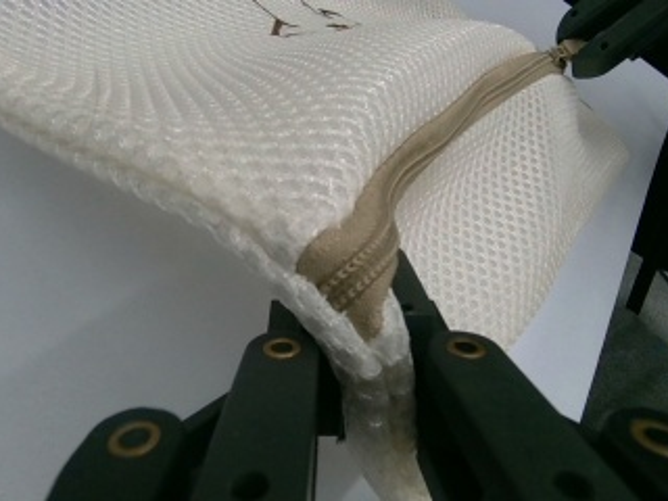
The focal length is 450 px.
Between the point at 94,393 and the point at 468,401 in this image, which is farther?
the point at 94,393

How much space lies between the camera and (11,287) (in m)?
0.099

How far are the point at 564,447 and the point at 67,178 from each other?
127mm

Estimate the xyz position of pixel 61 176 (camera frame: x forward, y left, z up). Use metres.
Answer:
(0.120, 0.075, 0.021)

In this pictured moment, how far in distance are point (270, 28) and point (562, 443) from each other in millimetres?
185

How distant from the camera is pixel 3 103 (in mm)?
87

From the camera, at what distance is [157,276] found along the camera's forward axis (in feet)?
0.382

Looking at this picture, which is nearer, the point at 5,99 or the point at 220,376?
the point at 5,99

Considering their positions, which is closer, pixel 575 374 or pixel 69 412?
pixel 69 412

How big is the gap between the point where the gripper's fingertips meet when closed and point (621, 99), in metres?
0.336

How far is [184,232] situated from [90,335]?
3.8cm

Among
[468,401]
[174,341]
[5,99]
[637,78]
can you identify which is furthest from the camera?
[637,78]

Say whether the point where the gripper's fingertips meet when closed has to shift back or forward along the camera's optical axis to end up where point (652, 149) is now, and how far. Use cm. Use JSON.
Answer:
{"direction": "forward", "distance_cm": 20.3}

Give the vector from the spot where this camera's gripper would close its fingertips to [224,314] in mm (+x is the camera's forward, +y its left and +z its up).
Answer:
(6, 31, -9)

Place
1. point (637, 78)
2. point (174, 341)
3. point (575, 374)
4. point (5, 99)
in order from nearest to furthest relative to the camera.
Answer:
point (5, 99), point (174, 341), point (575, 374), point (637, 78)

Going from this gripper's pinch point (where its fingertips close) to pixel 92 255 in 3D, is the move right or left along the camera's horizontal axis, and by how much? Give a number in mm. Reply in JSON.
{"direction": "left", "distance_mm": 63}

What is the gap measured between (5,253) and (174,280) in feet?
0.131

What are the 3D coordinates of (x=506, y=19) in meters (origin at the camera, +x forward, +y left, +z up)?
(0.348, -0.128, 0.173)

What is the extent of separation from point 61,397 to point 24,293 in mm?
26

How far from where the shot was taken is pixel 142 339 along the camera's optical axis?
106 millimetres

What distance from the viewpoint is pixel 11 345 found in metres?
0.092

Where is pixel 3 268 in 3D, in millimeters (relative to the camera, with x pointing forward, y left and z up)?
(100, 77, -4)

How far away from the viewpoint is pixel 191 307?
0.116m

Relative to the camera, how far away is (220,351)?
114 millimetres

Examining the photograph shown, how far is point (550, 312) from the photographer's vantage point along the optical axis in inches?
7.13

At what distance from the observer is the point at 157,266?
0.387ft

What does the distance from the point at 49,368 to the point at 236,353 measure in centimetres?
4.3
